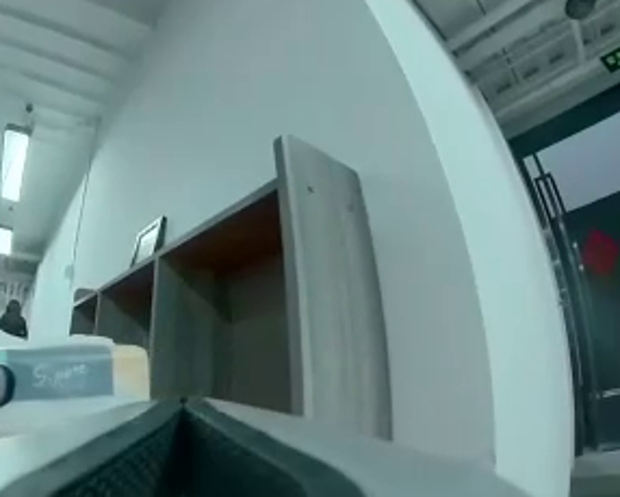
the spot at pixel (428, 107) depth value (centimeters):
39.4
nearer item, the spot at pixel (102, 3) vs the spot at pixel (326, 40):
spot at pixel (326, 40)
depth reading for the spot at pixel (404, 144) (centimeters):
37.2
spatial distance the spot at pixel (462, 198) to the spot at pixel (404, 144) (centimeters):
8.4
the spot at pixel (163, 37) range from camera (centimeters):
120.3
